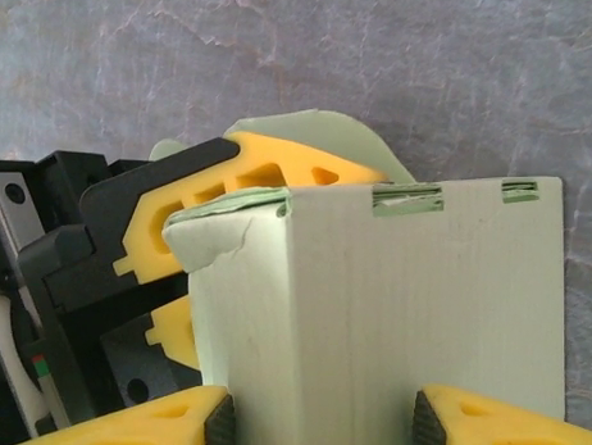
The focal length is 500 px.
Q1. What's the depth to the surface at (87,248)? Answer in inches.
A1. Maybe 4.8 inches.

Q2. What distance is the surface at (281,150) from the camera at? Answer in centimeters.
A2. 11.9 centimeters.

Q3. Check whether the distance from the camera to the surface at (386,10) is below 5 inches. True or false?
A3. False

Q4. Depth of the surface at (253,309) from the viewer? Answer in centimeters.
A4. Somewhere near 9.3 centimeters.

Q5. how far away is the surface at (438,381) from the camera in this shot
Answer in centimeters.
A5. About 10.3 centimeters.

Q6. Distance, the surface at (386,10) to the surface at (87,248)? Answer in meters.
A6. Just about 0.125 meters.

